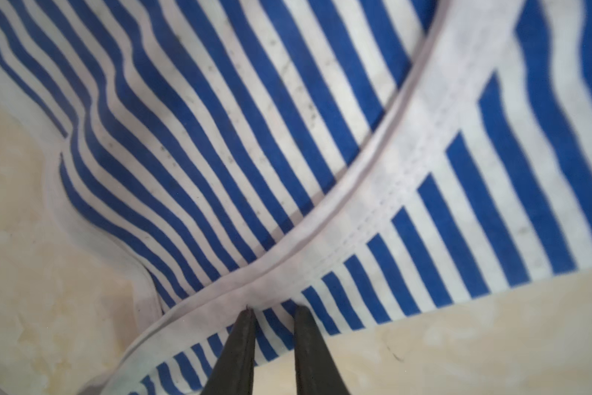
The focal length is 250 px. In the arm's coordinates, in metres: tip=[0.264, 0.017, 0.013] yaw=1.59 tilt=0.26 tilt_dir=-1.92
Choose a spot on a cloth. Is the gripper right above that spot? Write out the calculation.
Cloth: at (321, 143)
Where the gripper would land: (269, 323)
Offset right in the image ≈ 0.014 m
Offset up in the image ≈ 0.067 m
Image right, in the arm's axes = (cos(yaw), sin(yaw)) = (cos(1.59), sin(1.59)) = (-0.019, 1.000)
Image up, in the arm's axes = (-sin(yaw), cos(yaw)) = (-1.000, -0.019)
Move = offset right × image right + offset up × image up = 0.014 × (-0.019, 1.000) + 0.067 × (-1.000, -0.019) = (-0.067, 0.013) m
New position = tip + move = (0.264, 0.017) + (-0.067, 0.013) = (0.197, 0.030) m
Distance to move = √((-0.067)² + 0.013²) = 0.068 m
Lined up (within 0.02 m)? 0.068 ≥ 0.02, so no
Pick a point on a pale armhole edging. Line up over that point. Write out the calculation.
Pale armhole edging: at (88, 237)
Where the gripper would land: (269, 323)
Offset right in the image ≈ -0.079 m
Offset up in the image ≈ 0.025 m
Image right, in the arm's axes = (cos(yaw), sin(yaw)) = (cos(1.59), sin(1.59)) = (-0.019, 1.000)
Image up, in the arm's axes = (-sin(yaw), cos(yaw)) = (-1.000, -0.019)
Move = offset right × image right + offset up × image up = -0.079 × (-0.019, 1.000) + 0.025 × (-1.000, -0.019) = (-0.023, -0.079) m
New position = tip + move = (0.264, 0.017) + (-0.023, -0.079) = (0.241, -0.062) m
Distance to move = √((-0.023)² + (-0.079)²) = 0.082 m
Lined up already (within 0.02 m)? 0.082 ≥ 0.02, so no
